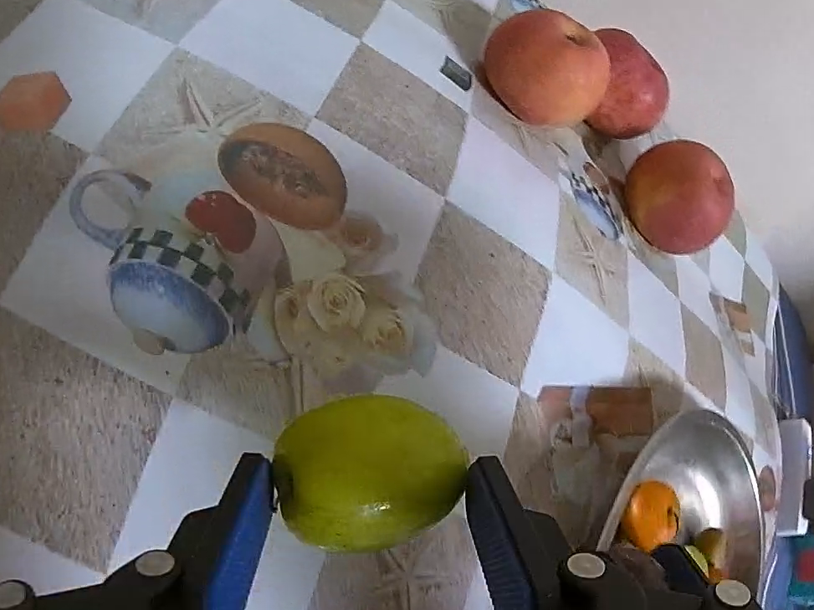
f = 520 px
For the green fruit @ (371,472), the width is 0.044m.
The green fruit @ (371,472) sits 0.106m from the camera.
